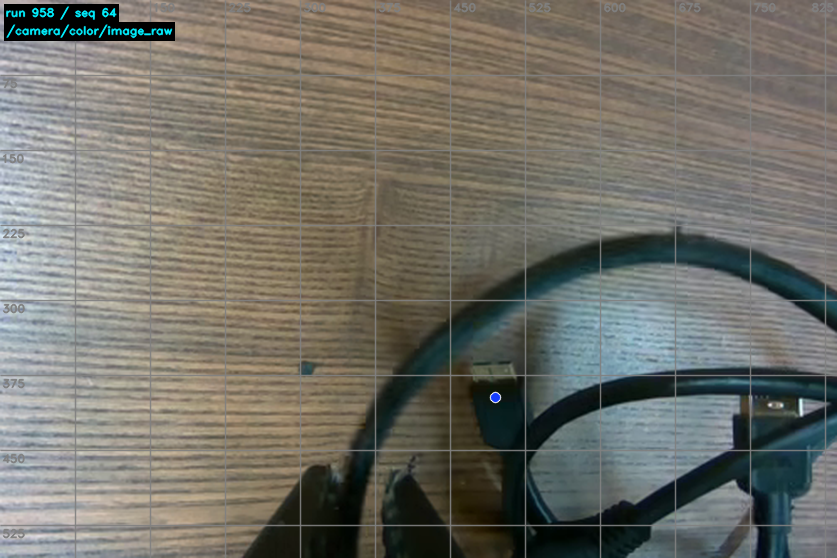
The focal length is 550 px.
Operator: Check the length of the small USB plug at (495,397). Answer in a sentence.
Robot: A ruler laid along the small USB plug at (495,397) would read about 2.7 centimeters.
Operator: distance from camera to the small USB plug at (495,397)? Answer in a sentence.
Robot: The z-distance from the camera to the small USB plug at (495,397) is 15.7 centimeters.
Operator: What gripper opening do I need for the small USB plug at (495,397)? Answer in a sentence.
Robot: To fit around the small USB plug at (495,397), the fingers should spread 1.4 centimeters.
